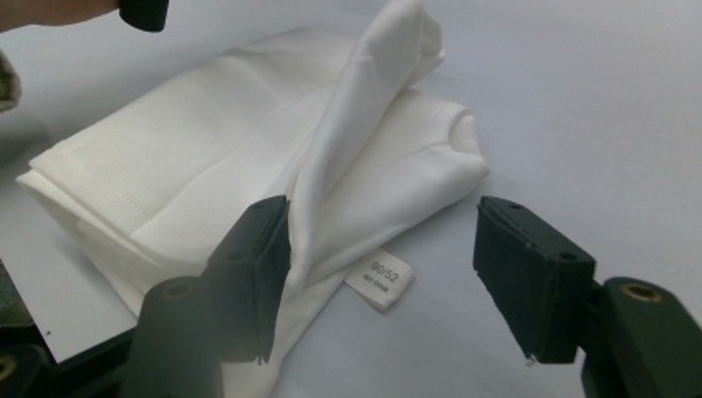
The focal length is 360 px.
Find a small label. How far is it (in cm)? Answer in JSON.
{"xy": [379, 277], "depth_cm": 15.1}
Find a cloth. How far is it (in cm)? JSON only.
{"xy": [365, 100], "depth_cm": 15.3}
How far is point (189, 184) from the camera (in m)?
0.147
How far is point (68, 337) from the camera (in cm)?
15.7
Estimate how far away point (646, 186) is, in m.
0.168
